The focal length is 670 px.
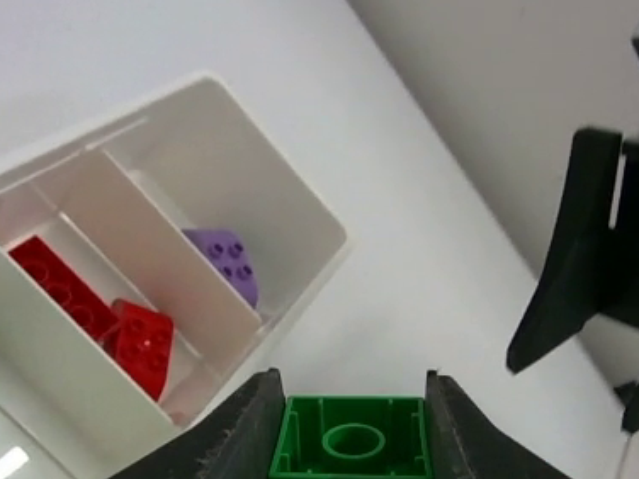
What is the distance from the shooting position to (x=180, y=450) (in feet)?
0.319

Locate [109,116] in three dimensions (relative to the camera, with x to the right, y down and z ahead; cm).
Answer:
(-10.4, -6.1, 35.1)

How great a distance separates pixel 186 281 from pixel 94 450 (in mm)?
104

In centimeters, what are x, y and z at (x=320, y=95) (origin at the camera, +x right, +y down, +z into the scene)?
(0.2, -14.0, 67.3)

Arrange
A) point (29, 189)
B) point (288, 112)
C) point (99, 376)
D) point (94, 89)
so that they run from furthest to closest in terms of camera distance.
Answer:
point (288, 112) → point (94, 89) → point (29, 189) → point (99, 376)

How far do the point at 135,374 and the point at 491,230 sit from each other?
0.520 metres

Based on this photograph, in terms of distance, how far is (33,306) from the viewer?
31.4 centimetres

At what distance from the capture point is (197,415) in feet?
0.975

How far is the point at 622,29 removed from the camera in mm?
698

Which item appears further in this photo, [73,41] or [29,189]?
[73,41]

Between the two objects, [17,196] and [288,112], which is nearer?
[17,196]

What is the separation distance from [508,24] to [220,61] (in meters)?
0.351

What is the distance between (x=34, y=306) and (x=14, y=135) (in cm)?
15.4

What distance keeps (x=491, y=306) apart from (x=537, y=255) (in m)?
0.168

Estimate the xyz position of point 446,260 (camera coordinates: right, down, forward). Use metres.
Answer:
(0.130, 0.022, 0.676)

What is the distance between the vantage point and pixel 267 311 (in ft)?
1.409

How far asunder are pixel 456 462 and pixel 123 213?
32.6cm

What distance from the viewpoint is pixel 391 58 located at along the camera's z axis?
842 mm

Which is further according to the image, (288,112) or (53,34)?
(288,112)

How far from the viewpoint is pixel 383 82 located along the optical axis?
2.553 feet

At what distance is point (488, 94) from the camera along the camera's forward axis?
793 millimetres

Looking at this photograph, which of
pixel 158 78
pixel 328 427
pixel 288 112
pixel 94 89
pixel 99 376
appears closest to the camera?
pixel 328 427

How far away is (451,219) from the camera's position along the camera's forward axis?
0.724 m
